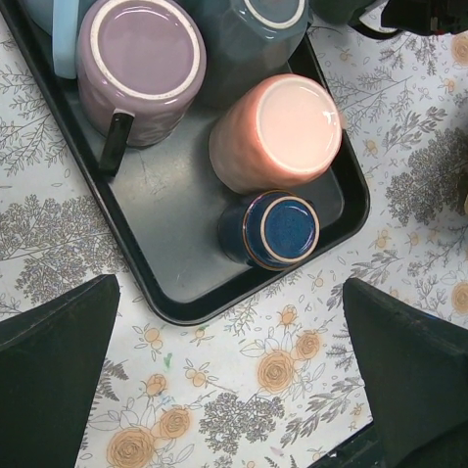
The side-to-side move that centers the gripper on the small dark blue mug at pixel x=267, y=230 is 26 millimetres to the right.
The sideways correction needed to align the end effector with the purple mug at pixel x=141, y=53 is 59 millimetres to the left.
The forward distance from the fingertips along the approach axis to the purple mug at pixel x=141, y=53 is 168 millimetres.
